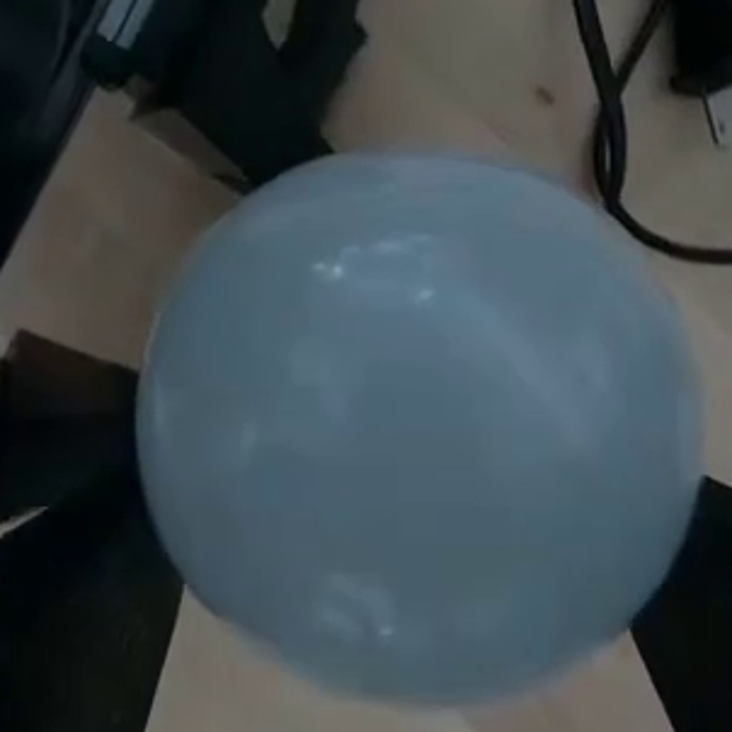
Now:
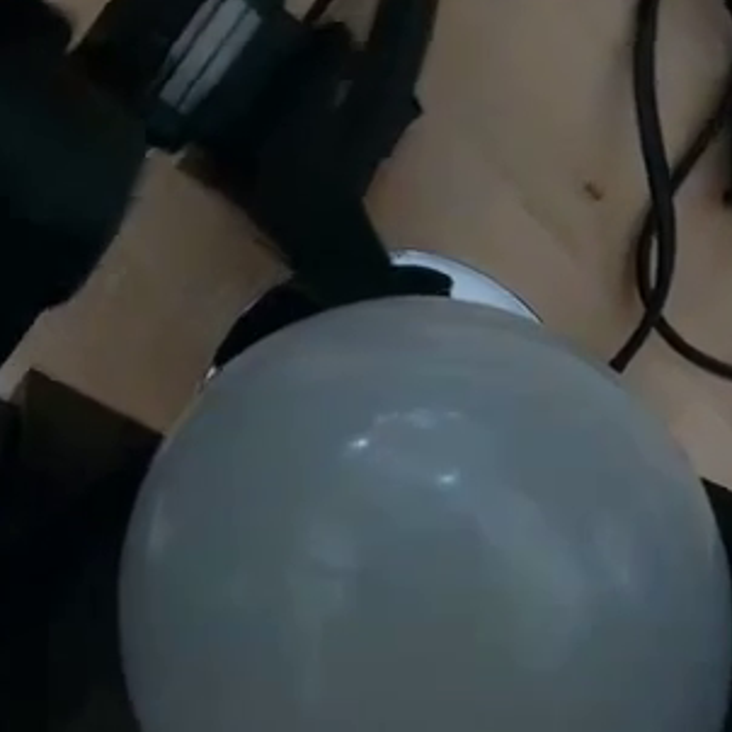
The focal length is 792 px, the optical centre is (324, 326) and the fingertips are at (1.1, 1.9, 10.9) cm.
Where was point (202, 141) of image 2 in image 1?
[147, 74]
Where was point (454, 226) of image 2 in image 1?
[412, 142]
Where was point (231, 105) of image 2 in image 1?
[167, 29]
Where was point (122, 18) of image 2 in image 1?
out of view
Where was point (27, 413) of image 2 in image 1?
[19, 369]
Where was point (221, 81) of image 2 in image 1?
[154, 8]
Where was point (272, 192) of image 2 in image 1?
[222, 111]
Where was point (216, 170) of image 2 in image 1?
[166, 96]
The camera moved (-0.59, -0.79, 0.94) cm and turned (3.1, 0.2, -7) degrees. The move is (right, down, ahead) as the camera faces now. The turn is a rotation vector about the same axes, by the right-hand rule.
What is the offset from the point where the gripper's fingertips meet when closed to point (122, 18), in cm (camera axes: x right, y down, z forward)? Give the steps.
In image 1: out of view, so can't triangulate
Depth ≈ 12.1 cm
Right of the camera = (x - centre x) * depth / focal length = (122 - 324) * 12.1 / 792 = -3.1 cm
Down from the camera = (y - centre y) * depth / focal length = (18 - 326) * 12.1 / 792 = -4.7 cm
Offset = (right, down, depth) - fingertips = (-3.1, -4.7, 12.1) - (1.1, 1.9, 10.9) = (-4.2, -6.6, 1.2) cm
Between the fingers? no
